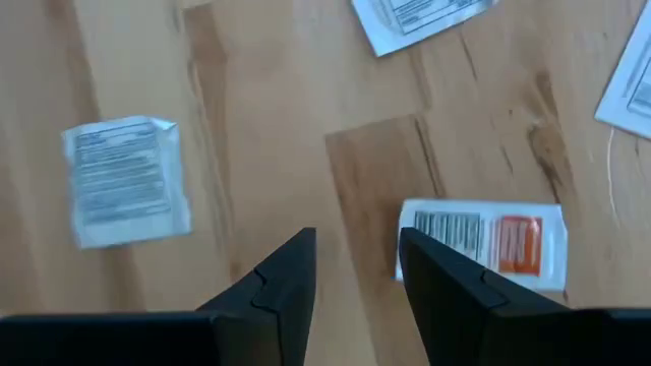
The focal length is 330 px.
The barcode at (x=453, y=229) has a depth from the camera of 12.7 centimeters.
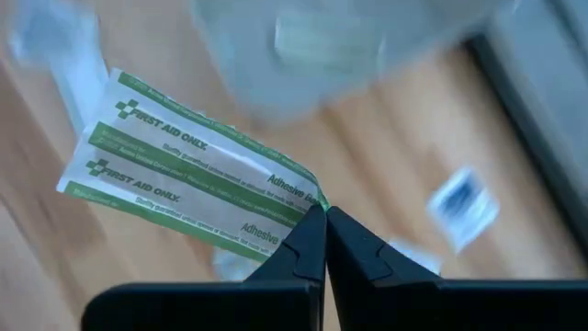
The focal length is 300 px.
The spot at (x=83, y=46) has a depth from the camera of 20.7 centimeters.
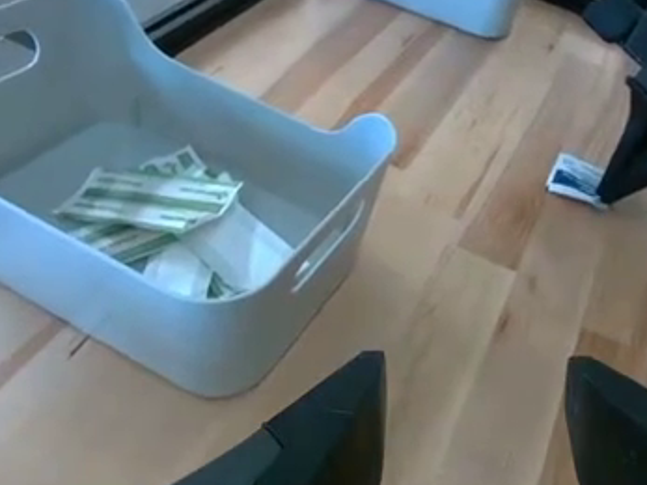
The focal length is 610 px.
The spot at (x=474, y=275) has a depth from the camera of 33.6 centimeters.
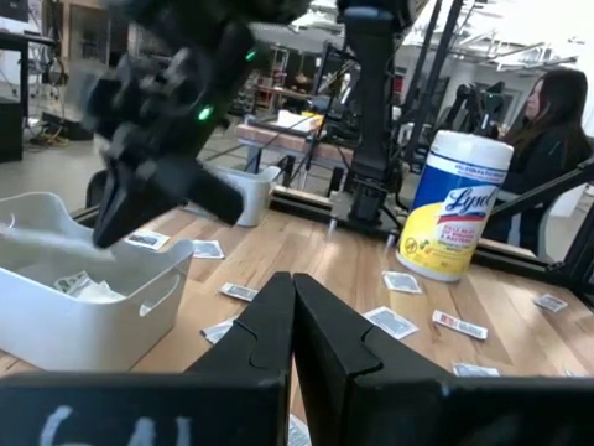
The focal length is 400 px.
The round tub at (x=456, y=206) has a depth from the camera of 60.3 centimeters.
